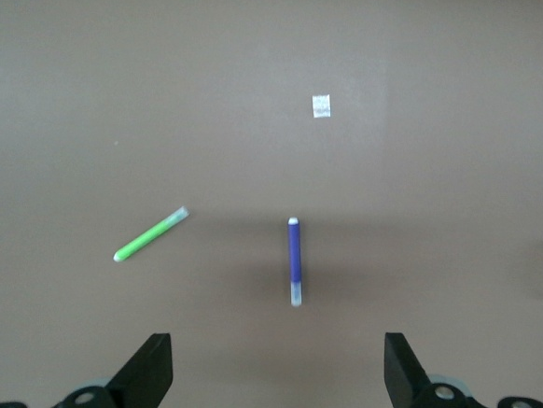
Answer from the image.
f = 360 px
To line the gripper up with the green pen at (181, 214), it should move 0.168 m left and 0.016 m up.
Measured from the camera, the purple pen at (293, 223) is 0.525 m away.
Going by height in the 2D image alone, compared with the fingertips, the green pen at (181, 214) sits higher.
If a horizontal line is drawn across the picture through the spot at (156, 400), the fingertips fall above it.
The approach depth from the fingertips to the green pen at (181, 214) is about 0.374 m.
